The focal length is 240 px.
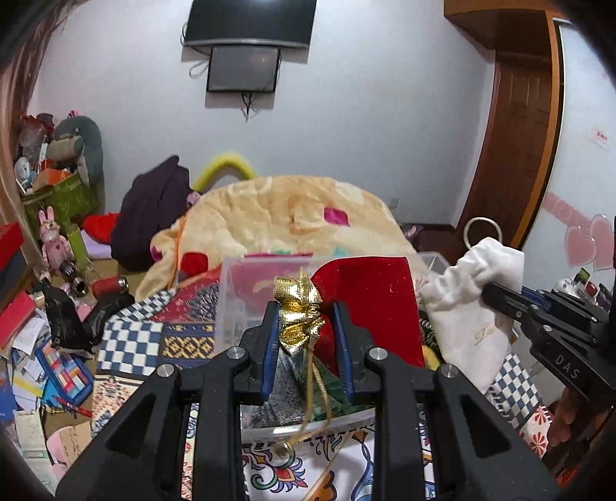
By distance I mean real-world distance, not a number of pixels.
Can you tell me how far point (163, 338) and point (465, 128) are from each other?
2.39 meters

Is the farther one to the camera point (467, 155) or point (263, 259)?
point (467, 155)

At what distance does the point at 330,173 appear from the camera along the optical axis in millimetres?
1572

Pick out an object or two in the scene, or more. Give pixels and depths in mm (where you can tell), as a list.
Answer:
- white pouch (470,305): 146 mm
- pink bunny toy (52,239)
- clear plastic bin (239,305)
- wooden door (512,150)
- red velvet pouch (370,301): 127 mm
- patterned bedspread (308,470)

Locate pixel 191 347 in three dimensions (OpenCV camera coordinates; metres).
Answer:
(-0.121, 0.102, 0.210)

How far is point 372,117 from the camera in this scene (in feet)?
4.59

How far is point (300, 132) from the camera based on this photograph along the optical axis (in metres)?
1.36

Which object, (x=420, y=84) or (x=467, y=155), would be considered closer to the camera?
(x=420, y=84)

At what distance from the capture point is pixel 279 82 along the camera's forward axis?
3.755 feet

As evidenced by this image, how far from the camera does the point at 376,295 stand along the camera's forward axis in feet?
0.42

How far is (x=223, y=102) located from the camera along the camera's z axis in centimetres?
113.0

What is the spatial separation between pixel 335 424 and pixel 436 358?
9.8 cm

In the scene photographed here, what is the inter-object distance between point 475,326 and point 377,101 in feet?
5.37

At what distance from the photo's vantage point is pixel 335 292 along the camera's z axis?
0.12m

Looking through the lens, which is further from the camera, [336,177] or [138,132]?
[336,177]

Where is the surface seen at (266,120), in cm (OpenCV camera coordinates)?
(-25.3, -77.6, 126.4)

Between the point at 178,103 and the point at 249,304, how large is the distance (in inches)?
55.21

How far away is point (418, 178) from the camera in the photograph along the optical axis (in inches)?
69.62
